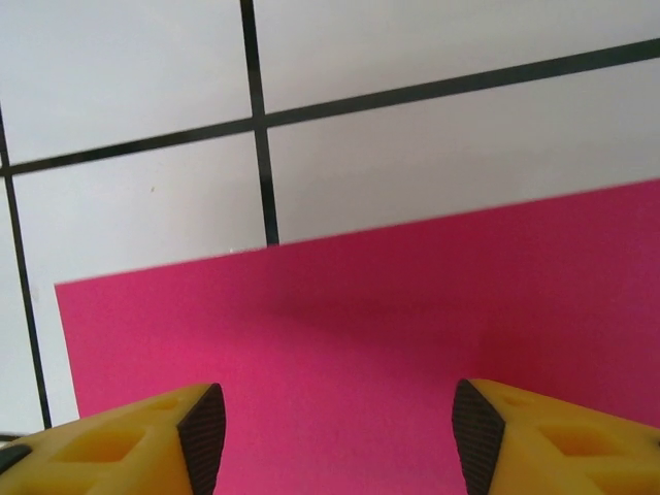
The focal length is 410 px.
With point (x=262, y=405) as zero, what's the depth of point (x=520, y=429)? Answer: -5.6 cm
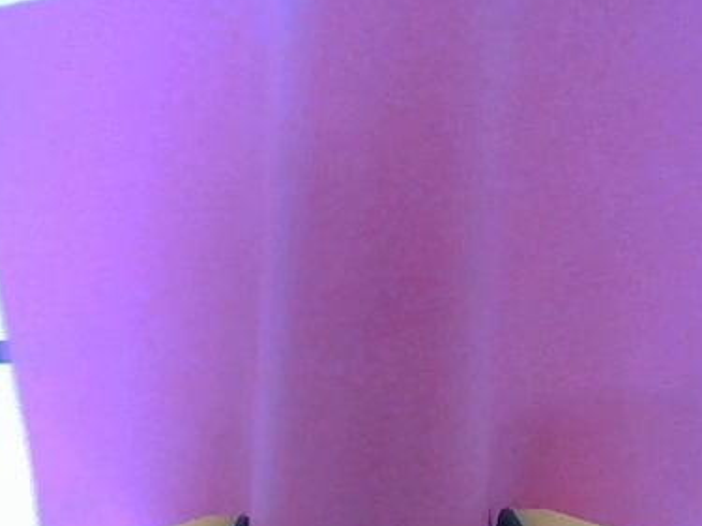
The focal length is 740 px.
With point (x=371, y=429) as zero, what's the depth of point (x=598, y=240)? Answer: 2.4 cm
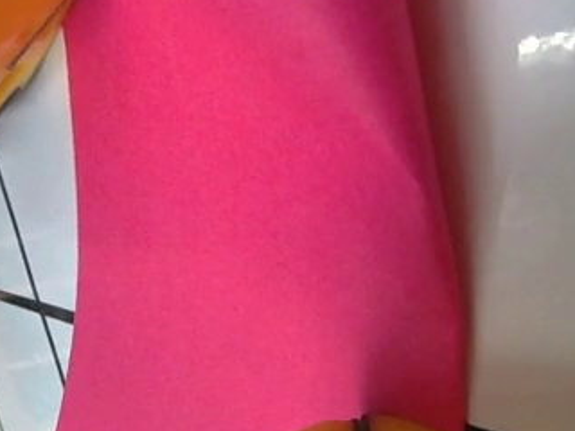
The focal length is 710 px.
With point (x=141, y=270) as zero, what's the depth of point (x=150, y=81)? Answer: -2.2 cm
